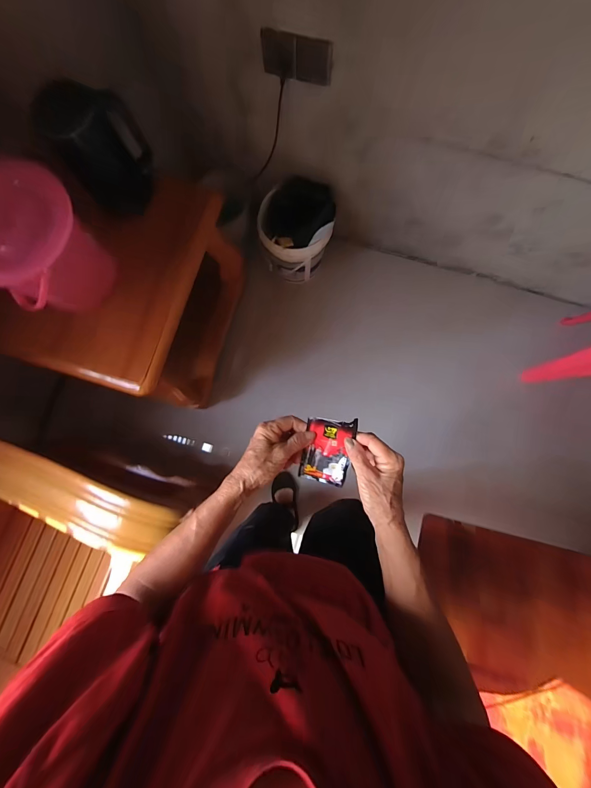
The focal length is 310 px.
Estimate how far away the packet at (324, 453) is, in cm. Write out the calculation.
Endpoints: (333, 420), (321, 483)
True size ≈ 8.6 cm
Size in pixels = √((333 − 321)² + (483 − 420)²) = 64 px
Distance from the camera = focal length × true size ÷ size in pixels = 310 × 8.6 ÷ 64 = 41.7 cm
